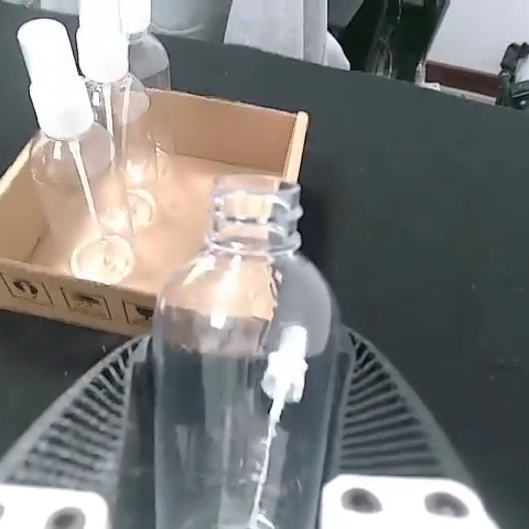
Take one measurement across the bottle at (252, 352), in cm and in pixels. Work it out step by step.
Physical size ≈ 4.0 cm
Edge pixels: (153, 352), (337, 352)
Size in pixels = 337 - 153 = 184 px
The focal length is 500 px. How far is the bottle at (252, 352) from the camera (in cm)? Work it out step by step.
Depth = focal length × physical size / size in pixels = 500 × 4.0 / 184 = 10.9 cm
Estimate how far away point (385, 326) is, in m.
0.28
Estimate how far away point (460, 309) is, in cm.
28.5
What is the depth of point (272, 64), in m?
0.40
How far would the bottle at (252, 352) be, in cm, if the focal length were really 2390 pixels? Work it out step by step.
Depth = focal length × physical size / size in pixels = 2390 × 4.0 / 184 = 52.0 cm
